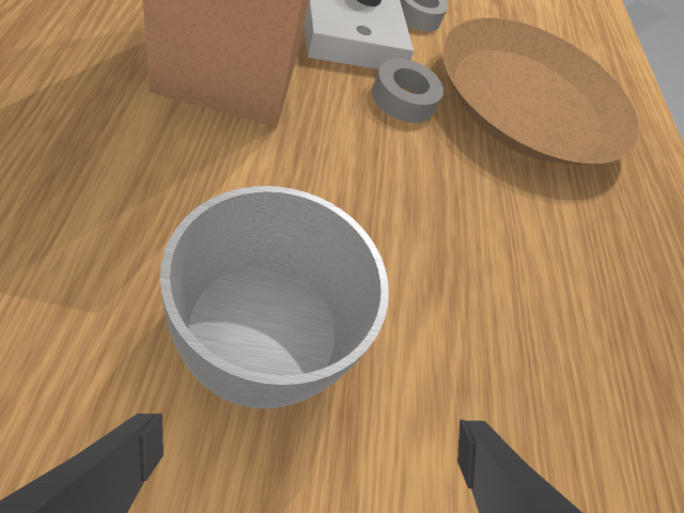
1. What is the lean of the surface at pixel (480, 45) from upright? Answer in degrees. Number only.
48
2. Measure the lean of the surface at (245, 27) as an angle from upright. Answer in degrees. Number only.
0
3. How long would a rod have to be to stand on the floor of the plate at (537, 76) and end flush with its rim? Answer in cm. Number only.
2.1
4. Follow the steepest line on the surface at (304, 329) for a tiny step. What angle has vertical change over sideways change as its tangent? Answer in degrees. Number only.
0
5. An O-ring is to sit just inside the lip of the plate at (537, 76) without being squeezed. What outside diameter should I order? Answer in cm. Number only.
19.2
